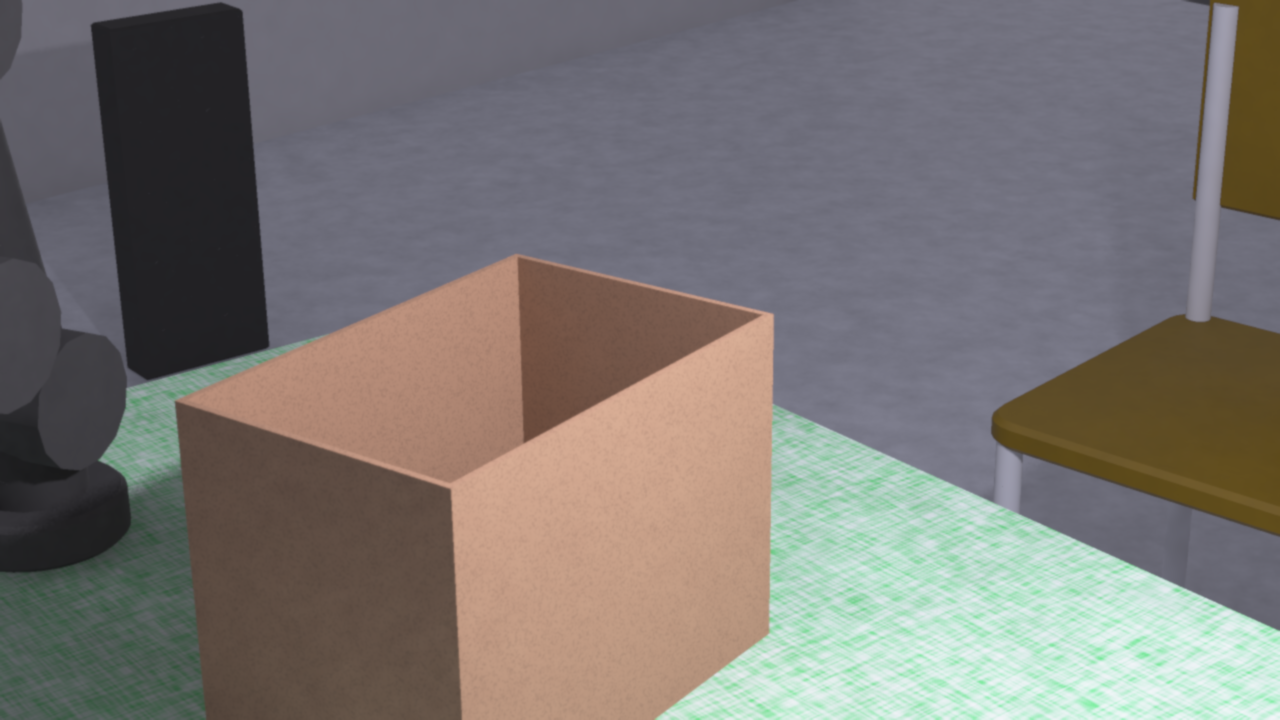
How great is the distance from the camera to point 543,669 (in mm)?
1167

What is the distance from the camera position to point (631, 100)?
16.781 feet

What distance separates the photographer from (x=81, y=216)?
431.6 cm

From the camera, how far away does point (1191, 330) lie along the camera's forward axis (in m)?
2.389

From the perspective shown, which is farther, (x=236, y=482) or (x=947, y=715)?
(x=947, y=715)

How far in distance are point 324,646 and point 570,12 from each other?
4.412 metres

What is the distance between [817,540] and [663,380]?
0.331m

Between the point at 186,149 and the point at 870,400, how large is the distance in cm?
116.6

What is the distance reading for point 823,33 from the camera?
5.742 meters

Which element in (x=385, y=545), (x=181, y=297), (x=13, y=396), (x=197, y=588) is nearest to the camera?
(x=385, y=545)

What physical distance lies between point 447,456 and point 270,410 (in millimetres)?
174

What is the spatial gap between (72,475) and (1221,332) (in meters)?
1.386

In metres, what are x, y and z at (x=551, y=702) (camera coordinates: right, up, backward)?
(-0.049, -0.190, -1.180)

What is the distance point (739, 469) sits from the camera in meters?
1.296

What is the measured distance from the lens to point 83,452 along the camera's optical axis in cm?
146.2

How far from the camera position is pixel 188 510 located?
47.13 inches

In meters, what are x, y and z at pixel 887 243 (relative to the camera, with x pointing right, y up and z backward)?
(0.477, 0.225, -4.107)

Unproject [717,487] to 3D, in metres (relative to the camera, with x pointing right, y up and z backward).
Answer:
(0.047, -0.077, -1.279)

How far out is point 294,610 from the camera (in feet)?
3.835

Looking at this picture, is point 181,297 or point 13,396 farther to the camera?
point 181,297

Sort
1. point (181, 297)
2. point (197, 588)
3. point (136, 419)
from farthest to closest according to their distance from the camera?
point (181, 297) > point (136, 419) > point (197, 588)

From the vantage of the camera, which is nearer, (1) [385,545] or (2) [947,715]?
(1) [385,545]

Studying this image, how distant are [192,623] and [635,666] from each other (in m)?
0.325
